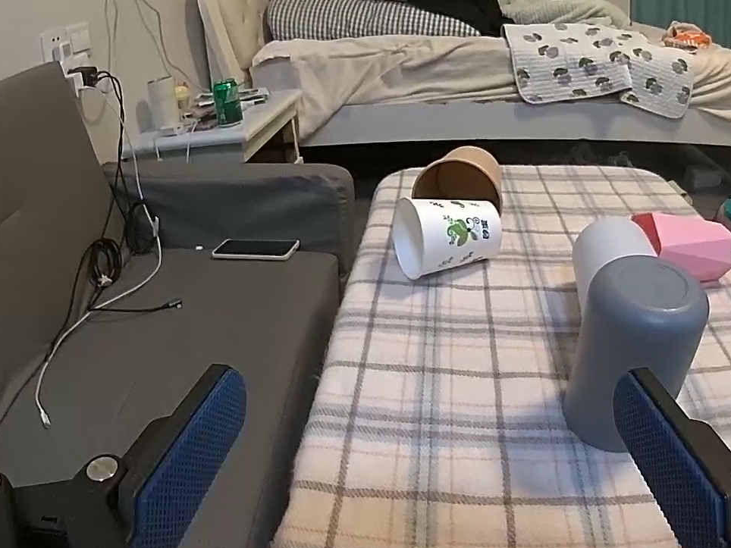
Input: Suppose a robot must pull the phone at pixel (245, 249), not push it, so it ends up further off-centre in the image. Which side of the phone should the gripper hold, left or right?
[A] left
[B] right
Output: A
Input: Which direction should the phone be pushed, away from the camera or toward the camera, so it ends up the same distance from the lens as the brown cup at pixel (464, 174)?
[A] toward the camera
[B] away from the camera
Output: A
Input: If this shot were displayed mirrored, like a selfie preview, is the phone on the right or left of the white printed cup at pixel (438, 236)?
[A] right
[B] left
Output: A
